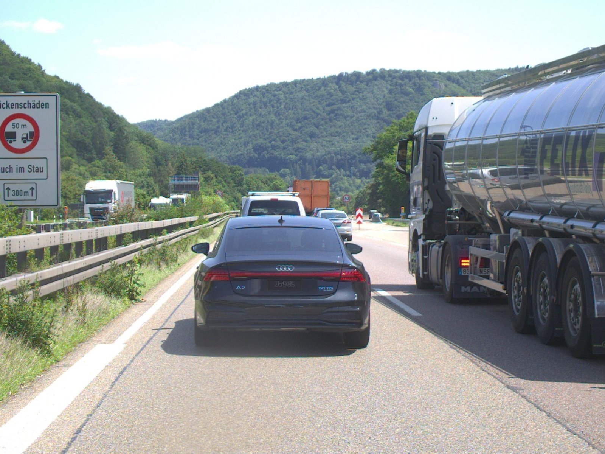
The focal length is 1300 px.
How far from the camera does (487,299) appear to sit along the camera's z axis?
19940 millimetres

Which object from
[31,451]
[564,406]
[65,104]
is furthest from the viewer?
[65,104]

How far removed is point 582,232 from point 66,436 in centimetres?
703

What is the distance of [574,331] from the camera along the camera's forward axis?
1353cm

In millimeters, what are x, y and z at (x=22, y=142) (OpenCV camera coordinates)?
(-4954, -1490, 22817)

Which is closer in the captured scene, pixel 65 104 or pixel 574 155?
pixel 574 155

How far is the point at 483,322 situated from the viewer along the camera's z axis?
695 inches

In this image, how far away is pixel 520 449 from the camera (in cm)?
828

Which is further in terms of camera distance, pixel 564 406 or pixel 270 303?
pixel 270 303

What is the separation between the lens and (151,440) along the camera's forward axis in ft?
27.6

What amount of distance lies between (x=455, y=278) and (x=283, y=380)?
9878 mm

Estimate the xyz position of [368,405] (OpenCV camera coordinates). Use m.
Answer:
(0.52, 1.37, 10.07)

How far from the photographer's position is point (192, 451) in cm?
803

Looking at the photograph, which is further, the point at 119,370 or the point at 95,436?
the point at 119,370

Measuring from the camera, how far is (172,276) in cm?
2678

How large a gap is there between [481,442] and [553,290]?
616cm

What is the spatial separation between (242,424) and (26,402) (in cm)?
190

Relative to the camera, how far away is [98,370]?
1202 centimetres

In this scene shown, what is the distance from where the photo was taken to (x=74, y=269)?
55.8 feet

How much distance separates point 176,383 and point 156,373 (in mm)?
596

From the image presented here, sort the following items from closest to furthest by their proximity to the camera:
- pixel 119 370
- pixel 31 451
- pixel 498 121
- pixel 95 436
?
pixel 31 451 → pixel 95 436 → pixel 119 370 → pixel 498 121

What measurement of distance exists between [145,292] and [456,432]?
1213 centimetres

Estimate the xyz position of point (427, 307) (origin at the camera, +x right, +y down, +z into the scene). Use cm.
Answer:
(191, 124, 1995)
